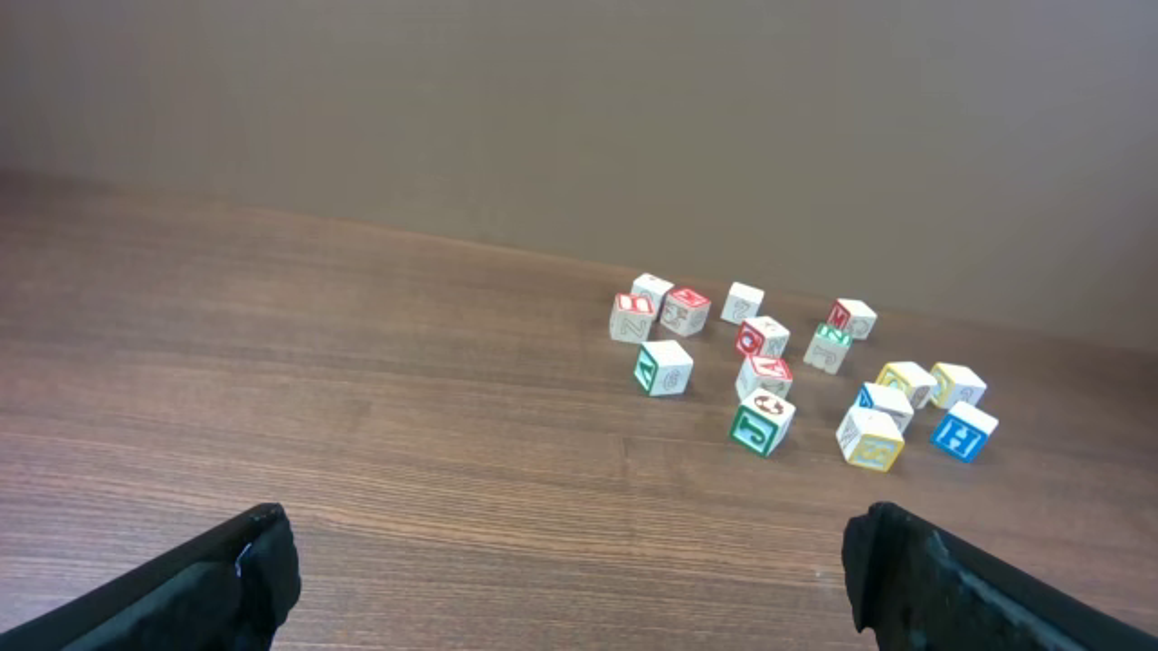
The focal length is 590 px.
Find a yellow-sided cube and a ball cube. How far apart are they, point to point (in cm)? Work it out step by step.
Yellow-sided cube: pixel (871, 440), depth ≈ 38.8 cm
Ball cube: pixel (963, 433), depth ≈ 42.4 cm
Difference across the image ≈ 8.6 cm
Depth difference = 42.4 − 38.8 = 3.6 cm
Distance = √(difference across the image² + depth difference²) = √(8.6² + 3.6²) = 9.3 cm
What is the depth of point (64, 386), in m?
0.32
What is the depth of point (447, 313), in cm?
46.6
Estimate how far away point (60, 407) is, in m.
0.31
